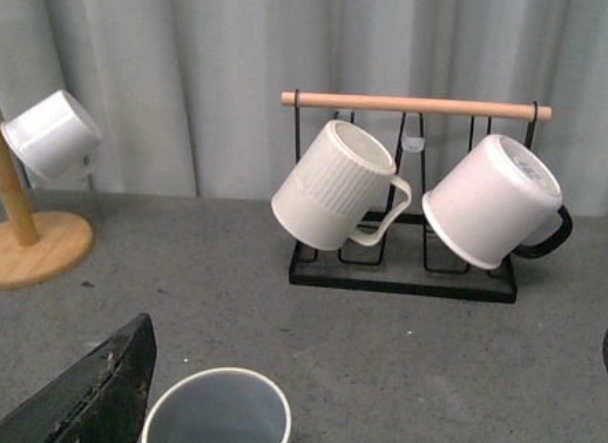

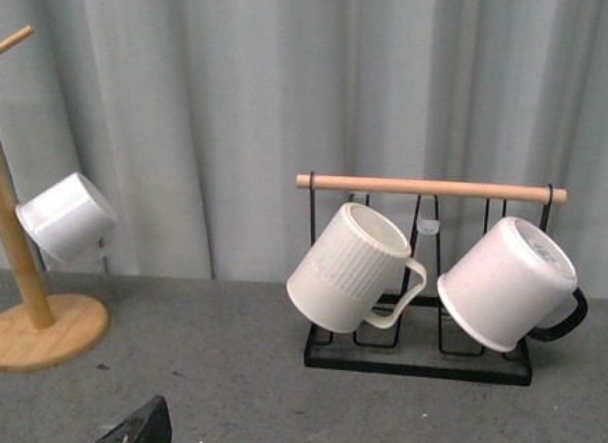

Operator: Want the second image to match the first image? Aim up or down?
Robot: Down.
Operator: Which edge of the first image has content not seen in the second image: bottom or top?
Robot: Bottom.
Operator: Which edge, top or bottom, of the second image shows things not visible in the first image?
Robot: Top.
